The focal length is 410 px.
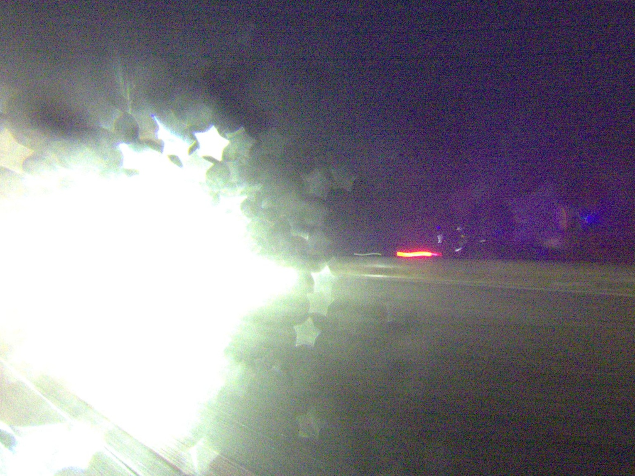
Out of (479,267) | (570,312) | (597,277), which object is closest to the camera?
(570,312)

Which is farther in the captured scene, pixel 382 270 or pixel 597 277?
pixel 382 270

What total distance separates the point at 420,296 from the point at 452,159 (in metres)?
62.6

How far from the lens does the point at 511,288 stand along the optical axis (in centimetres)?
1142

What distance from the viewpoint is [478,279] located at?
1379 cm

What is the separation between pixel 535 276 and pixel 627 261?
3659 millimetres

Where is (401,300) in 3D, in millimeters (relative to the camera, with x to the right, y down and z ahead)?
(2074, 1482, 10066)

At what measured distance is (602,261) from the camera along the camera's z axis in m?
11.4

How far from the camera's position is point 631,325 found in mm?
6600

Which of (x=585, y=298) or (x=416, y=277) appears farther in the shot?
(x=416, y=277)

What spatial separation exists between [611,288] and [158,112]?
1313 centimetres

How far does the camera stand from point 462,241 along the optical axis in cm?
6594

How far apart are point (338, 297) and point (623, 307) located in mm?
6300

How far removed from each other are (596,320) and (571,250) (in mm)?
5612

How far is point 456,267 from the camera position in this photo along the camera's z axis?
14.5m

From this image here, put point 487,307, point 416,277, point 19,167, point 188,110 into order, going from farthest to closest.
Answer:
point 416,277
point 487,307
point 19,167
point 188,110

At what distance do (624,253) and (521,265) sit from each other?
2787mm

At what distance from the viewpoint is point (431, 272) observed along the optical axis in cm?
1510

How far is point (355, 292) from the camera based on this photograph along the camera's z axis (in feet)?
38.3

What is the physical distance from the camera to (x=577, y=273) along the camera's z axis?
1181 cm

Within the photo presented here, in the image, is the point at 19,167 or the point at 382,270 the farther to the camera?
the point at 382,270

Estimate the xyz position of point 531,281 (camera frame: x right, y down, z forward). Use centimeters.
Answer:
(669, 132, 1258)

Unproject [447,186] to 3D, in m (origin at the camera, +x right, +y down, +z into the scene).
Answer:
(21.95, -8.53, 68.91)
